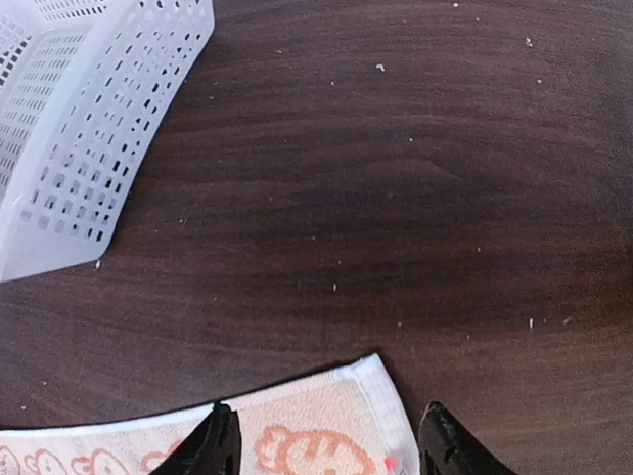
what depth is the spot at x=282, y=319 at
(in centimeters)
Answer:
17.6 centimeters, roughly.
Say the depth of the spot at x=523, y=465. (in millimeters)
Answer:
I'd say 138 millimeters.
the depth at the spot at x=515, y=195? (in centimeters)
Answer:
Estimated at 16.8 centimeters.
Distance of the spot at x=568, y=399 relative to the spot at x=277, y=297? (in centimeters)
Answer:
Estimated: 17.3 centimeters.
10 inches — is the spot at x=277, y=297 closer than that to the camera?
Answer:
Yes
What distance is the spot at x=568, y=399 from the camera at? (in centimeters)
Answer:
Close to 14.1 centimeters.
